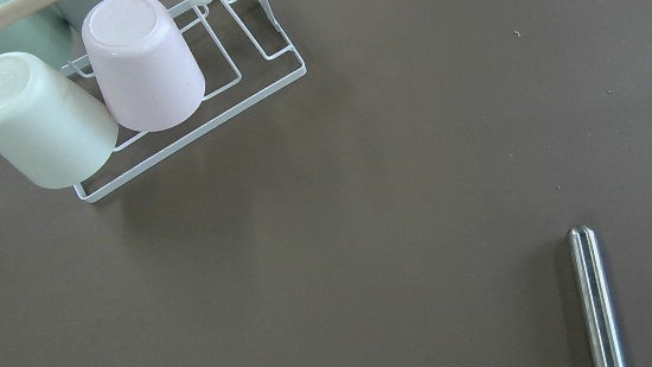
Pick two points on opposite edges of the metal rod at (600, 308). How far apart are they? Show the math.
Physical span ≈ 2.3 cm
Edges: (583, 313), (612, 306)
Span in the image = √((612 − 583)² + (313 − 306)²) = 30 px
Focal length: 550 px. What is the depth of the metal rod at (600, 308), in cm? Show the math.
Depth = focal length × physical span / span in the image = 550 × 2.3 / 30 = 42.2 cm
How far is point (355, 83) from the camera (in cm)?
52.6
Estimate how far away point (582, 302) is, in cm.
43.7
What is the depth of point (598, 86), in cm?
52.0
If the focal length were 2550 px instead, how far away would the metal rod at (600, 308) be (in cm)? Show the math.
Depth = focal length × physical span / span in the image = 2550 × 2.3 / 30 = 195.5 cm
